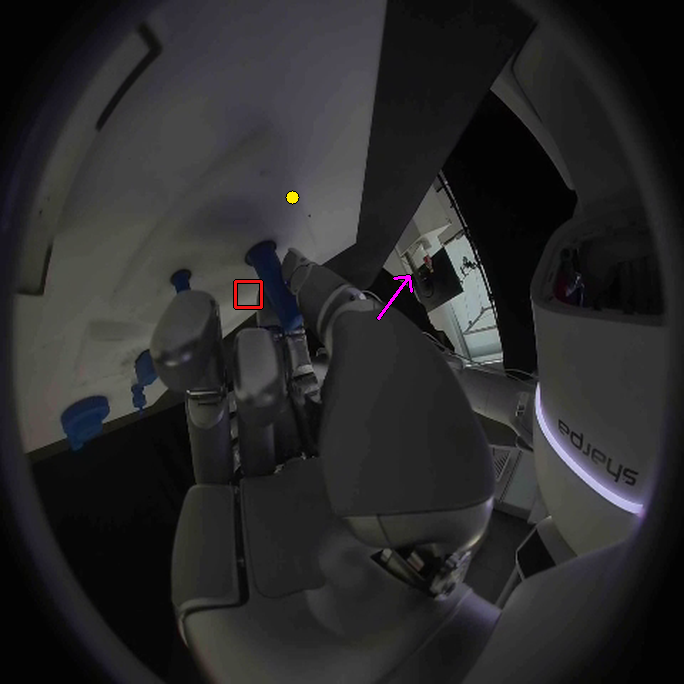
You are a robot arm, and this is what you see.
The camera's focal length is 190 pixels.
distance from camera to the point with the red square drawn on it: 149 millimetres
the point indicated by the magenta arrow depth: 1450 millimetres
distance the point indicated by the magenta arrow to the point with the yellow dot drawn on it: 1538 millimetres
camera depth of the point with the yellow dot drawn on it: 87 millimetres
